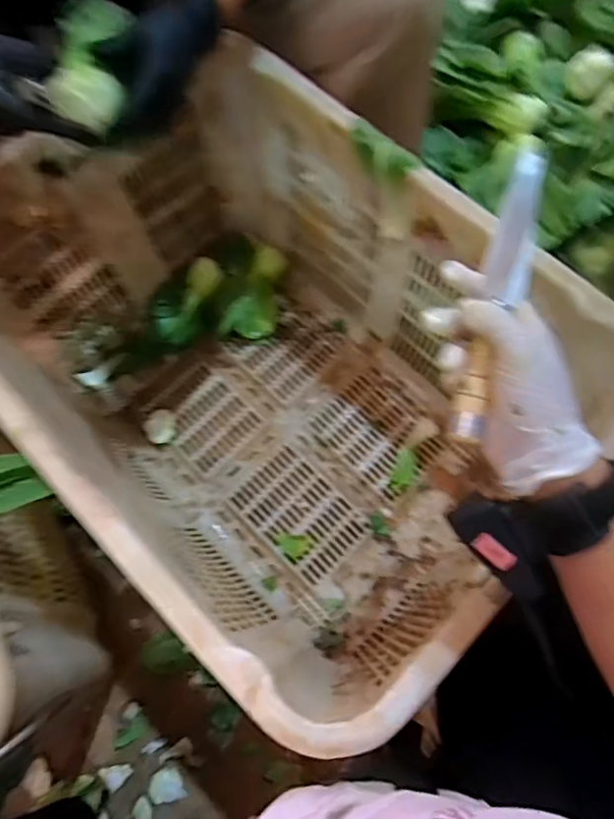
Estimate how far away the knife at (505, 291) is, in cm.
35.6
